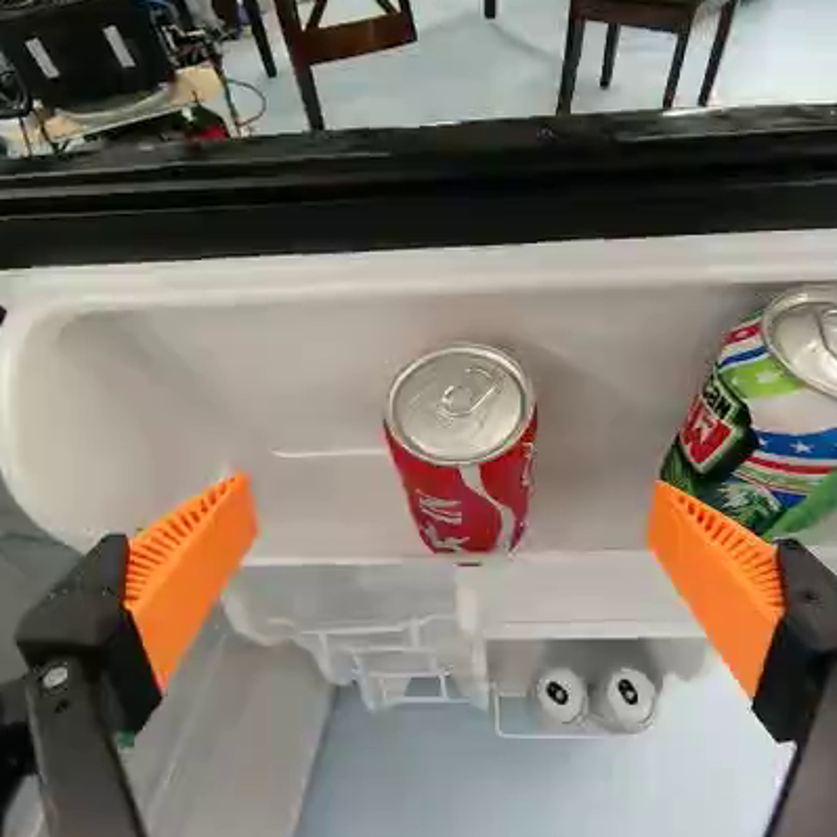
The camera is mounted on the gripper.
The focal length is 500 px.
Suppose the red can seen at (x=462, y=414) leans over sideways onto the green can seen at (x=821, y=387). Which side of the red can seen at (x=462, y=414) should be propped, right or left, camera's view?
right
Which one, the red can seen at (x=462, y=414) or the green can seen at (x=821, y=387), is not the rightmost of the two?
the red can
